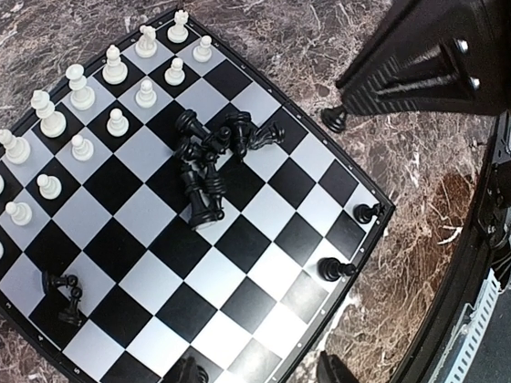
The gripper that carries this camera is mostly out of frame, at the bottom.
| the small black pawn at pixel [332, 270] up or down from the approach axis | down |
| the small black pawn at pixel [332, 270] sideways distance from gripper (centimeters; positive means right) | 5.9 |
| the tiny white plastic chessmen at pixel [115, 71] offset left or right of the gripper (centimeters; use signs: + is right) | -10.4 |
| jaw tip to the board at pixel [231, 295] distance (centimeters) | 12.1 |
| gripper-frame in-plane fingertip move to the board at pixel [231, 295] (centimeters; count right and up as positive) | -1.6, -5.6 |
